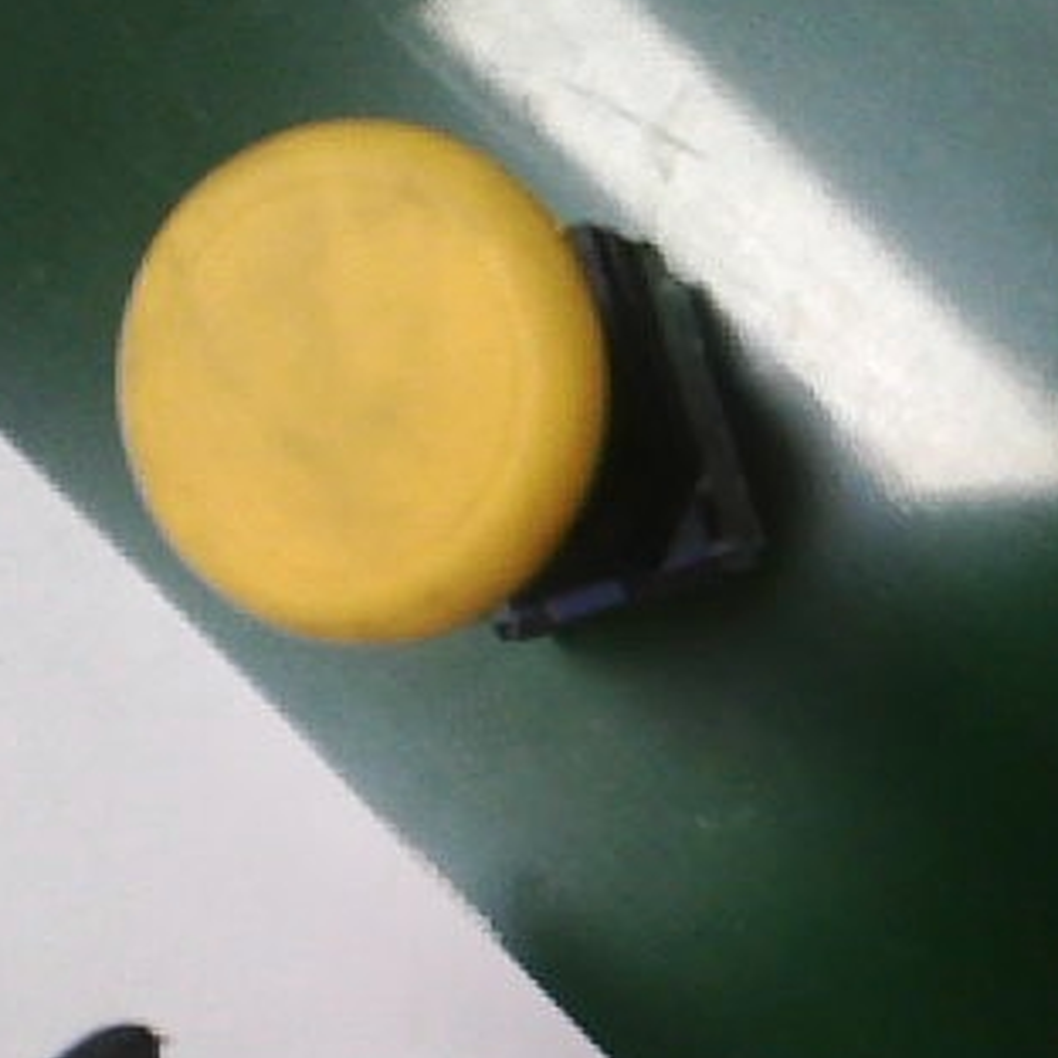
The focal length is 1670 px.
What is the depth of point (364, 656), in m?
0.203
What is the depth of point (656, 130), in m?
0.193
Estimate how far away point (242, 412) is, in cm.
12.8
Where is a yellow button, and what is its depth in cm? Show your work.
Position in the image: (364, 378)
Opposite edges: (362, 123), (362, 639)
Apparent span = 639 − 123 = 516 px
Real span ≈ 3.9 cm
Depth = focal length × real span ÷ apparent span = 1670 × 3.9 ÷ 516 = 12.6 cm
